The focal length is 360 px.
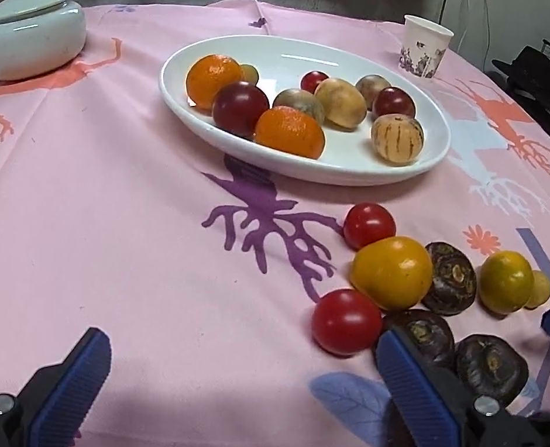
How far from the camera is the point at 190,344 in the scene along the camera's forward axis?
152mm

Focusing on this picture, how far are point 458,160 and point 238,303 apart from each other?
264 mm

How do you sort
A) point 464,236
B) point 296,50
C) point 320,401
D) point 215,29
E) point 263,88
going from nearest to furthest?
point 320,401 → point 464,236 → point 263,88 → point 296,50 → point 215,29

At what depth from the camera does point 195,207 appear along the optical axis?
0.207m

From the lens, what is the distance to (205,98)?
0.257 m

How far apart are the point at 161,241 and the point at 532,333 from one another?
244 mm

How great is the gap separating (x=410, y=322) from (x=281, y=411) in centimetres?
7.3

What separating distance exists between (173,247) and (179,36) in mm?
328

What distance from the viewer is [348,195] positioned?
0.793 ft

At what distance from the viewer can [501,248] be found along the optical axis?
0.779 feet

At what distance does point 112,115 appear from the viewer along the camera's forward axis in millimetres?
257

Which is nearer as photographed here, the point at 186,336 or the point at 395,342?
the point at 395,342

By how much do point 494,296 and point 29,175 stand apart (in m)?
0.306

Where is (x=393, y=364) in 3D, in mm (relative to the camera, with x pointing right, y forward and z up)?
(37, 101, -43)

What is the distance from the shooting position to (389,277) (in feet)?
0.542

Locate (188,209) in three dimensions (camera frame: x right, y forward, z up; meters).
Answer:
(-0.050, 0.206, 0.008)

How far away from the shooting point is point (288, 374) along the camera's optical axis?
0.151 meters

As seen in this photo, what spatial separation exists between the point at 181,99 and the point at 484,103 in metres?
0.412

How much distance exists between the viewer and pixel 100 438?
0.369 ft

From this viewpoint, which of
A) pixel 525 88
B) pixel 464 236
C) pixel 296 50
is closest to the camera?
pixel 464 236

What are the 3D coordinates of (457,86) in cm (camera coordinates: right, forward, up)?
(27.5, 45.8, 20.2)

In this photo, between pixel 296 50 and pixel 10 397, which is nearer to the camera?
pixel 10 397

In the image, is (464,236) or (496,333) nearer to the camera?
(496,333)
